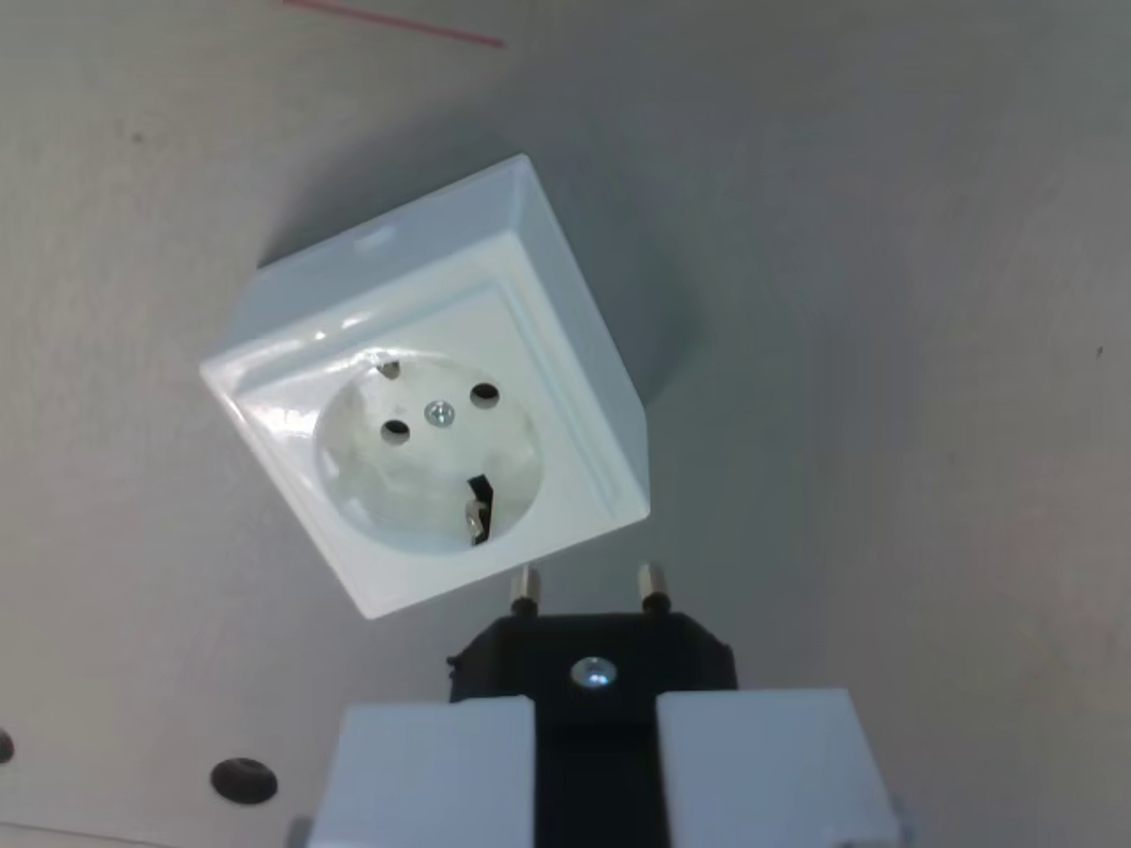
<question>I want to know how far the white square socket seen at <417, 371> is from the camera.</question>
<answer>7.7 inches.</answer>
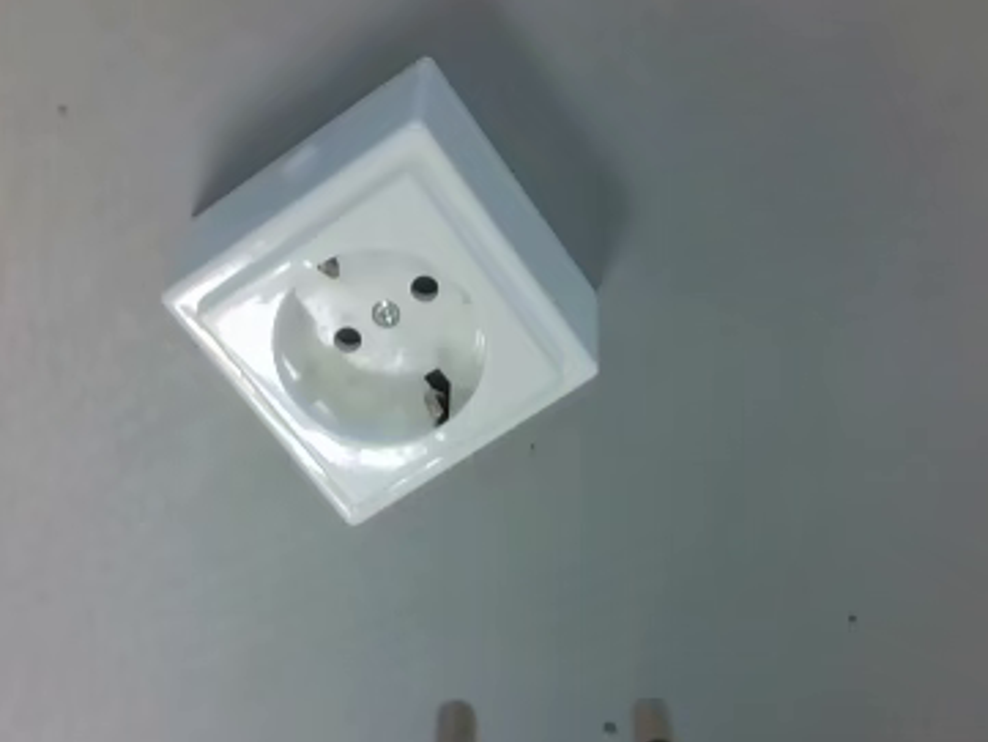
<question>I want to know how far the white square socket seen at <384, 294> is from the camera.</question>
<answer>12.8 inches.</answer>
